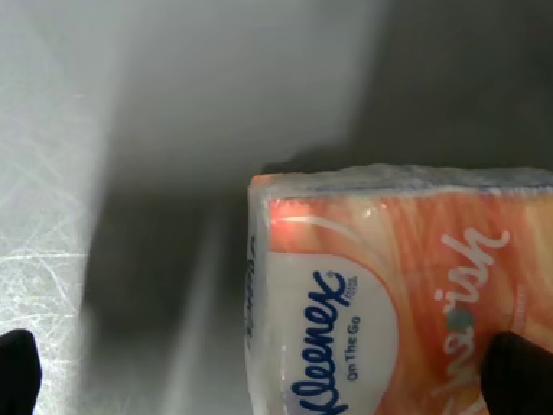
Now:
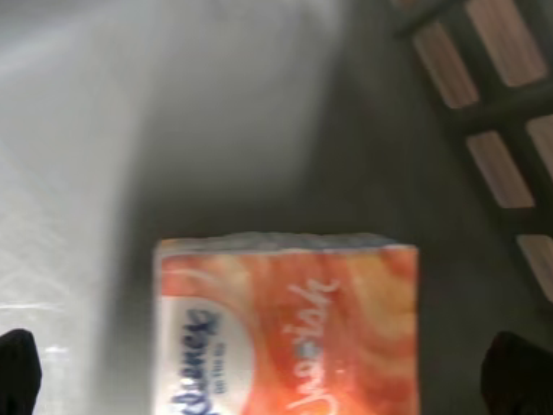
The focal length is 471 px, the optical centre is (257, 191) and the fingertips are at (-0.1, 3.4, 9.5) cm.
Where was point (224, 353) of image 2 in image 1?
[360, 329]
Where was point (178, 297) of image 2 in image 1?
[299, 254]
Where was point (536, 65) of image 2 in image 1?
out of view
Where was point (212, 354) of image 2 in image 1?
[345, 331]
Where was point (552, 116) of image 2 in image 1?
out of view
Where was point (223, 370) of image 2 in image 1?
[357, 351]
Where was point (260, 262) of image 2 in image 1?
[405, 206]
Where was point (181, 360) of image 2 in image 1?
[302, 339]
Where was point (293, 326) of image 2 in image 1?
[445, 290]
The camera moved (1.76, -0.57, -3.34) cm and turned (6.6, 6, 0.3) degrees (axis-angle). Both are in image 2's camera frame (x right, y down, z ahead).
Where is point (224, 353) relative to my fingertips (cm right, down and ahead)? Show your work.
Same point in image 1: (360, 329)
Lens distortion: small
Corrected for the turn = (360, 329) rotated by (-6.6, -6, -0.3) degrees = (313, 387)
Parallax in x = 313 - 224 = 89 px
Pixels from centre = 313 - 257 = 56 px
Depth = (focal length * move right - pixels from centre * move ahead) / parallax = (471 * 1.76 - 56 * (-3.34)) / 89 = (828.96 - (-187.04)) / 89 = 1016 / 89 = 11.4 cm
Right of the camera = (x - centre x) * depth / focal length = (224 - 257) * 11.4 / 471 = -0.8 cm
Down from the camera = (y - centre y) * depth / focal length = (353 - 191) * 11.4 / 471 = 3.9 cm
From the fingertips = (right, down, depth) - fingertips = (-0.8, 3.9, 11.4) - (-0.1, 3.4, 9.5) = (-0.7, 0.5, 1.9) cm
Between the fingers? no
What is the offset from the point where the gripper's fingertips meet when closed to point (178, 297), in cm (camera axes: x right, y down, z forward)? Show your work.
Same point in image 1: (299, 254)
Lens distortion: small
Corrected for the turn = (299, 254) rotated by (-6.6, -6, -0.3) degrees = (250, 310)
Parallax in x = 250 - 178 = 72 px
Pixels from centre = 250 - 257 = -7 px
Depth = (focal length * move right - pixels from centre * move ahead) / parallax = (471 * 1.76 - (-7) * (-3.34)) / 72 = (828.96 - 23.38) / 72 = 805.58 / 72 = 11.2 cm
Right of the camera = (x - centre x) * depth / focal length = (178 - 257) * 11.2 / 471 = -1.9 cm
Down from the camera = (y - centre y) * depth / focal length = (297 - 191) * 11.2 / 471 = 2.5 cm
From the fingertips = (right, down, depth) - fingertips = (-1.9, 2.5, 11.2) - (-0.1, 3.4, 9.5) = (-1.8, -0.9, 1.7) cm
Between the fingers? no
